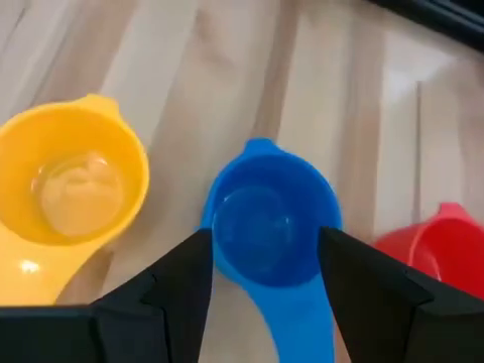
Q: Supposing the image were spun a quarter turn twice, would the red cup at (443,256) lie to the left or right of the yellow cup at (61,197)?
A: left
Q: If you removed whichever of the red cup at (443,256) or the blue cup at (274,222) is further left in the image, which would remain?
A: the red cup
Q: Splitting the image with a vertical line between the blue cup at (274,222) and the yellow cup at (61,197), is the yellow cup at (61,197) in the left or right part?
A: left
